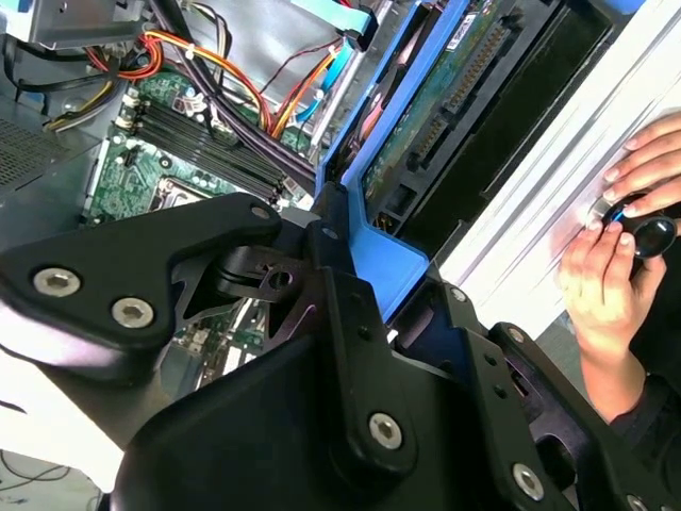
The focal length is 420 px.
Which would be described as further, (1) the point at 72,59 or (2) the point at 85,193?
(2) the point at 85,193

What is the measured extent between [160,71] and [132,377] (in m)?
0.345

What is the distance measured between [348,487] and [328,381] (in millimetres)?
17

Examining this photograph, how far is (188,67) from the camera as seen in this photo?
0.918 ft

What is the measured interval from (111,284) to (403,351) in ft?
0.277

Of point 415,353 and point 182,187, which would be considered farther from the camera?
point 182,187

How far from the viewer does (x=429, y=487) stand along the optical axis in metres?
0.067

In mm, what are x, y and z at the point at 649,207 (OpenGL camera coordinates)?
(289, 43, -388)

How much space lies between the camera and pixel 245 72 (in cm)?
36.5

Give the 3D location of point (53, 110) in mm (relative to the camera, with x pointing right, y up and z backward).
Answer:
(-251, 125, -365)

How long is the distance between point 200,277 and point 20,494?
2.362 metres

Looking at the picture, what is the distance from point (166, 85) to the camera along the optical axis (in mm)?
351

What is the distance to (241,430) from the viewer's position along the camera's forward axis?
0.062 metres

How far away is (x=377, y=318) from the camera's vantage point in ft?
0.291

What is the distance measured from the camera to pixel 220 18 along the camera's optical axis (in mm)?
301

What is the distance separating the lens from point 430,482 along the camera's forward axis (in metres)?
0.068

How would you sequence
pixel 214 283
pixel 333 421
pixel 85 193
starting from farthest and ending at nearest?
pixel 85 193
pixel 214 283
pixel 333 421
